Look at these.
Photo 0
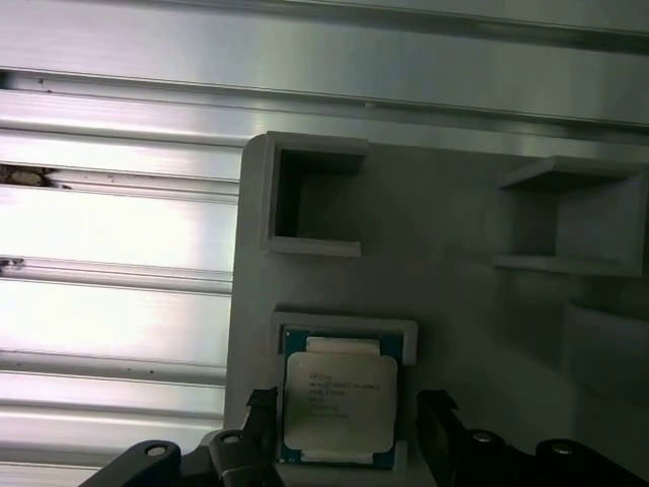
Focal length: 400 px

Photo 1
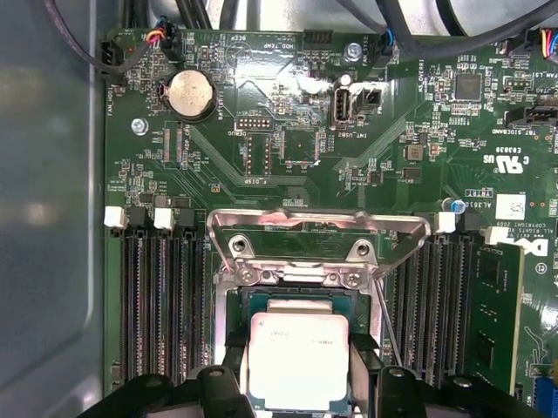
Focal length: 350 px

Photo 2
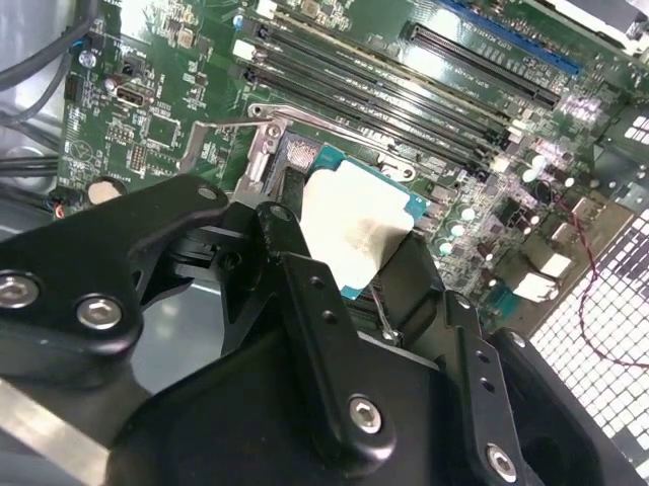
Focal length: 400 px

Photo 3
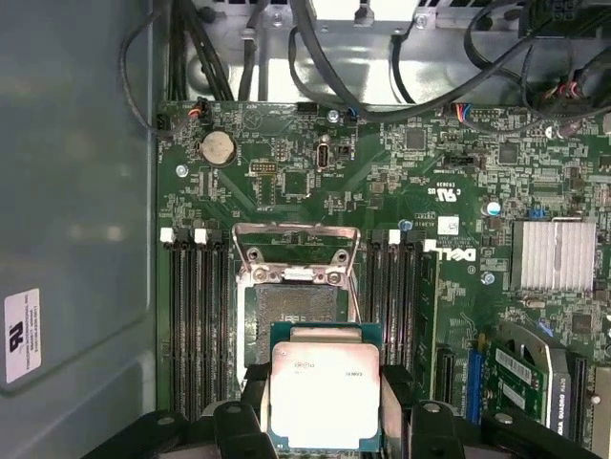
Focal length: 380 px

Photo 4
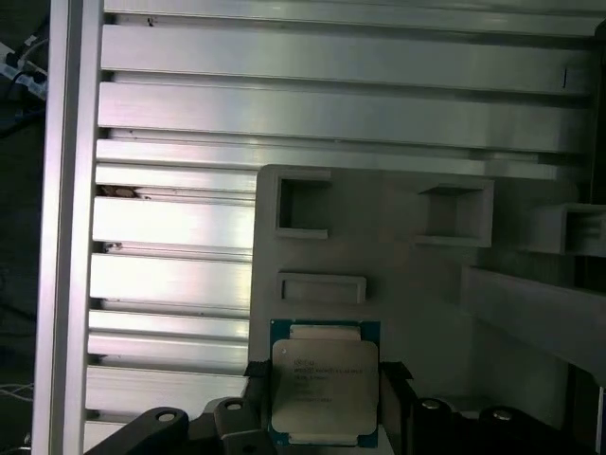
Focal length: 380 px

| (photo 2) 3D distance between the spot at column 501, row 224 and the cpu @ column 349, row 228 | 15.8 cm |
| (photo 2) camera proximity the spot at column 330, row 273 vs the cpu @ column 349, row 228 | The spot at column 330, row 273 |
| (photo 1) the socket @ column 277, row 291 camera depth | 15.7 cm |
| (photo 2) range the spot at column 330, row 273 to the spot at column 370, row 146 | 15.3 cm |
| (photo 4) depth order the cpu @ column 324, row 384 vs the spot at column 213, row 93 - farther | The spot at column 213, row 93 |
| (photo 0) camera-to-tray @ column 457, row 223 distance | 16.8 cm |
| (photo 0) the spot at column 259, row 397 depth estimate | 14.0 cm |
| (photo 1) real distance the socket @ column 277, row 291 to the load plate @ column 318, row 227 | 3.4 cm |
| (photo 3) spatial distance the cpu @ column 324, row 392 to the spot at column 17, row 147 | 14.2 cm |
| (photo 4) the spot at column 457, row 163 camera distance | 25.5 cm |
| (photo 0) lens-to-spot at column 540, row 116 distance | 17.4 cm |
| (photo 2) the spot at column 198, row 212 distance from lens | 9.6 cm |
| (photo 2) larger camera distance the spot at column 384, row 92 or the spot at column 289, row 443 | The spot at column 384, row 92 |
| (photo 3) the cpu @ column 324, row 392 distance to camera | 14.6 cm |
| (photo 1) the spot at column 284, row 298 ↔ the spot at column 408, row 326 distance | 5.9 cm |
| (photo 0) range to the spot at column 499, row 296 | 16.9 cm |
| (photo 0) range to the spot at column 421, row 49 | 17.2 cm |
